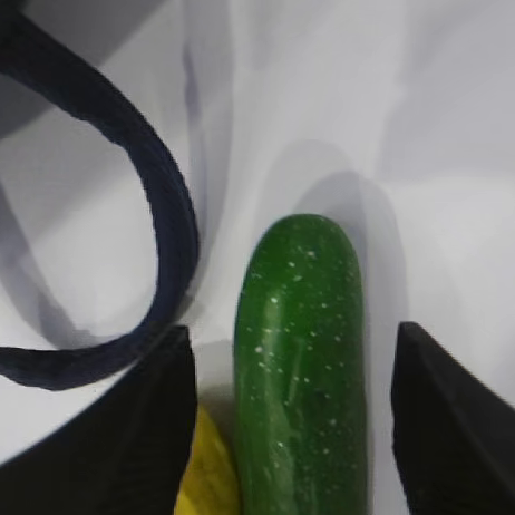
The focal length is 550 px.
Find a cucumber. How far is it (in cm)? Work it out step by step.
Pixel: (301, 378)
Edges: (234, 375), (364, 374)
Size in pixels = sqrt((364 - 234)^2 + (375 - 374)^2) = 130 px
Physical size ≈ 4.1 cm
Depth = focal length * physical size / size in pixels = 550 * 4.1 / 130 = 17.3 cm
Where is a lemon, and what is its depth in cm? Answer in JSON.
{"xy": [210, 484], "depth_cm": 17.3}
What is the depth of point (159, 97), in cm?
21.2
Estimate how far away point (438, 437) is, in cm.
9.0
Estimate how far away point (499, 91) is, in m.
0.190
